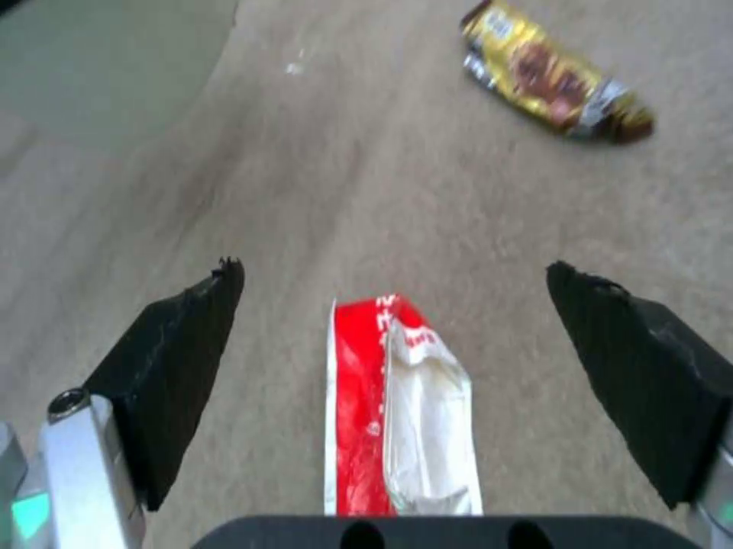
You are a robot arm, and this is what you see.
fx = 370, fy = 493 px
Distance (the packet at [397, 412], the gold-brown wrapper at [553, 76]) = 0.293 m
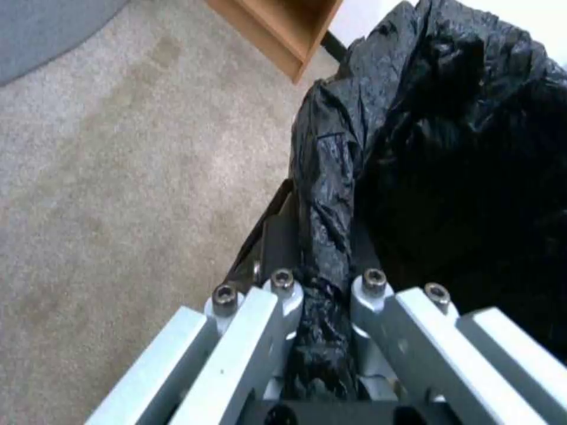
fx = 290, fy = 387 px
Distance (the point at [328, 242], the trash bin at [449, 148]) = 0.128 m
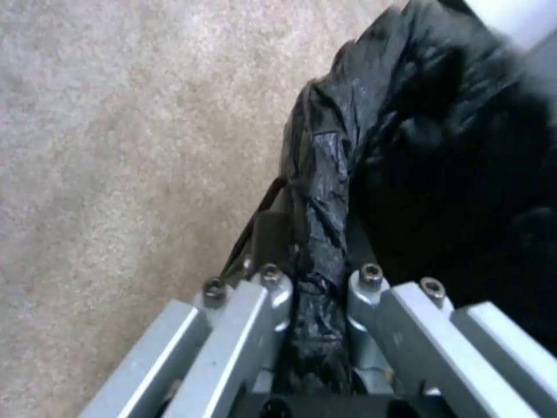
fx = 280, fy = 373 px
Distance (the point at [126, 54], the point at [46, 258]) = 0.207 m
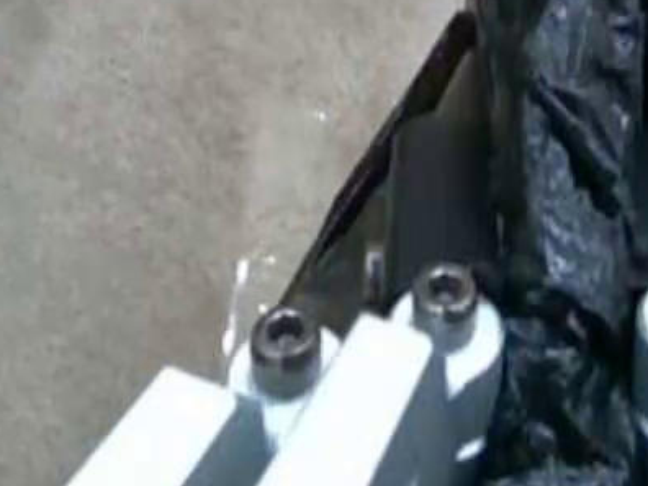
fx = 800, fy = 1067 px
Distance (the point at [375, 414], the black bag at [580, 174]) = 0.038 m
